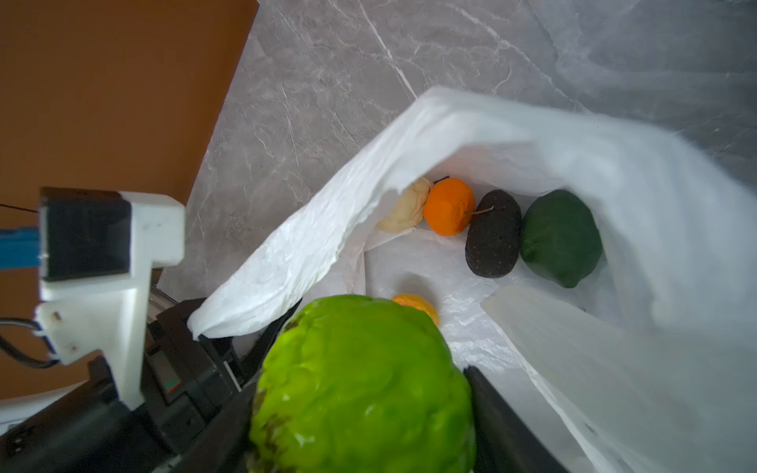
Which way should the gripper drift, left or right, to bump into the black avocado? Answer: right
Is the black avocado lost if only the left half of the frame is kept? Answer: yes
